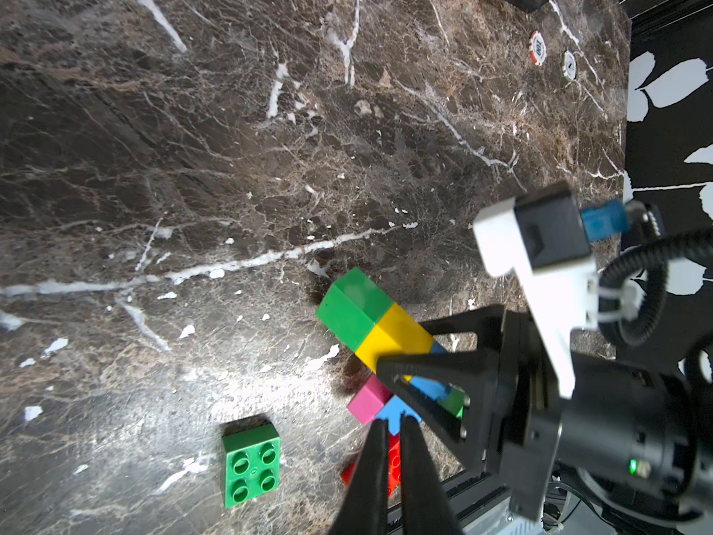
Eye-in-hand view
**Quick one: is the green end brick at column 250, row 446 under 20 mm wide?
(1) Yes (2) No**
(2)

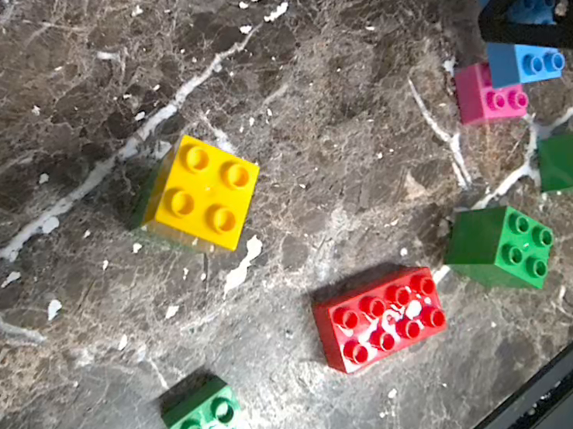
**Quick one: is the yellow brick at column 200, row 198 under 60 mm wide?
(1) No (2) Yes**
(2)

